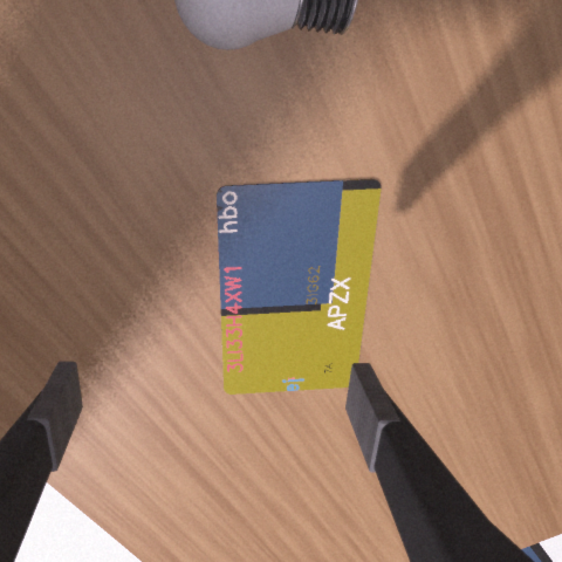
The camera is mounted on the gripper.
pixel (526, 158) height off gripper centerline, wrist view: Up 4.9 centimetres.
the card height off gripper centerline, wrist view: Up 0.6 centimetres.
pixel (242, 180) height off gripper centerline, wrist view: Up 4.2 centimetres.
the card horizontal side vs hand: Right.
